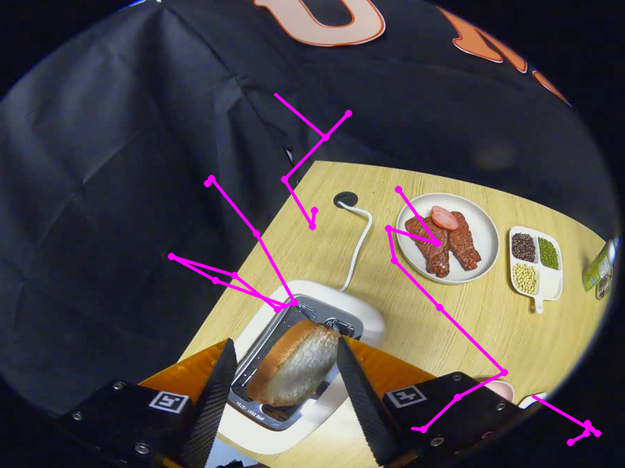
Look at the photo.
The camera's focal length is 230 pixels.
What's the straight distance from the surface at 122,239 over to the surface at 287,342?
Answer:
about 658mm
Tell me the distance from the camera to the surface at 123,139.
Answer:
about 429mm
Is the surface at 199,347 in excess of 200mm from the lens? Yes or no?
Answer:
yes
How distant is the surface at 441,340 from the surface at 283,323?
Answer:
about 254mm
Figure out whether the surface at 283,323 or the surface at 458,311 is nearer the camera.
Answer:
the surface at 283,323
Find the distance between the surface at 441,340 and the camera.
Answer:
about 272mm
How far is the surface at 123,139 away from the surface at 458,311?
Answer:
about 888mm
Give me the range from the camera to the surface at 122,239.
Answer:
about 507mm
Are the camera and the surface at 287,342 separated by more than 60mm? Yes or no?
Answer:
yes
